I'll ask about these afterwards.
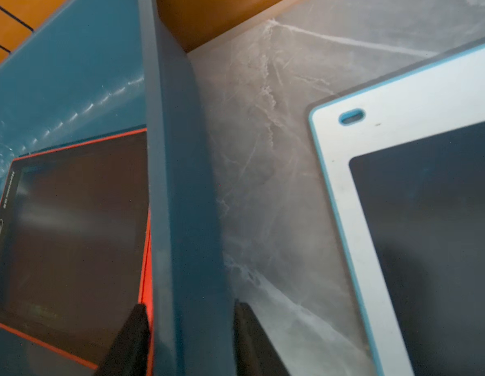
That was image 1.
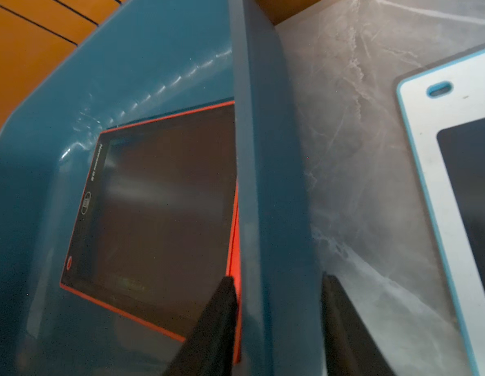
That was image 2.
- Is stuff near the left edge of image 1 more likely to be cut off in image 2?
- no
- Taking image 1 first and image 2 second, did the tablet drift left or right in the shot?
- right
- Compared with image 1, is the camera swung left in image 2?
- yes
